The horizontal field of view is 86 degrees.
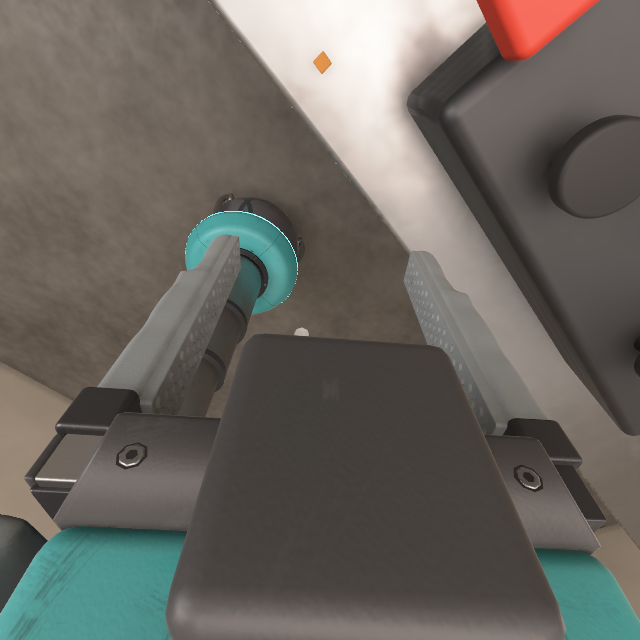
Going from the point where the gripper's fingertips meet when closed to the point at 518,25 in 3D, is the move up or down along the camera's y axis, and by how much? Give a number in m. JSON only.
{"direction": "up", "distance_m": 0.148}

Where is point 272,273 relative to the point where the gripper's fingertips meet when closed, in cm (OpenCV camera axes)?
(-15.0, -11.6, 90.3)

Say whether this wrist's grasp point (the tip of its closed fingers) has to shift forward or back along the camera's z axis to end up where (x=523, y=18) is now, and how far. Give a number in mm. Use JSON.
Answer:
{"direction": "forward", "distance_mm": 38}

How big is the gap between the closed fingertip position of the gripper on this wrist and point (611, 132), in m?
0.229

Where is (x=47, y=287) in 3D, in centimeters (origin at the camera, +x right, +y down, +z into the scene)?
(-127.0, -15.1, 159.6)

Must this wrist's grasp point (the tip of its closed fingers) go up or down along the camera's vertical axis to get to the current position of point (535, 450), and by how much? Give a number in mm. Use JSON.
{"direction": "down", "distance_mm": 54}

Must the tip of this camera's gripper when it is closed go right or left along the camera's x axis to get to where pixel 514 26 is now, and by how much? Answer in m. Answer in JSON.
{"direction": "right", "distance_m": 0.116}

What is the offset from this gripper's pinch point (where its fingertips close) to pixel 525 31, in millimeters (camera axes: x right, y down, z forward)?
(123, -146, 42)

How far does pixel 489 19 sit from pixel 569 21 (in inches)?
1.80

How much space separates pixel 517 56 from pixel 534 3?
2.5cm

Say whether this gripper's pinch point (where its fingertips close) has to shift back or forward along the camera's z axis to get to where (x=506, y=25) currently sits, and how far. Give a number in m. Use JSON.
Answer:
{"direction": "forward", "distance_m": 0.043}

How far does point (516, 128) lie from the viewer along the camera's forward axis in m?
0.272

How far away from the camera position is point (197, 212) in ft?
4.485

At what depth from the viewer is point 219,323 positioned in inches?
30.64

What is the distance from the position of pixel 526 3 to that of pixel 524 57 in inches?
1.06

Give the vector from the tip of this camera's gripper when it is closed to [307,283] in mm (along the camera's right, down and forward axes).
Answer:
(-58, -135, 1375)

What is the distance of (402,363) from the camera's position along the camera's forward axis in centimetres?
4.8

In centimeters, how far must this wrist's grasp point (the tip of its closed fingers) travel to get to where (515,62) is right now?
22.7

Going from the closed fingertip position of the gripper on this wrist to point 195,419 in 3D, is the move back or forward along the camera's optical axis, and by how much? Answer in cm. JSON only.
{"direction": "back", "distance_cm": 10.3}

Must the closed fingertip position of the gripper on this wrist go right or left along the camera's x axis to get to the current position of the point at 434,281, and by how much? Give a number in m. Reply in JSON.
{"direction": "right", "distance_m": 0.044}
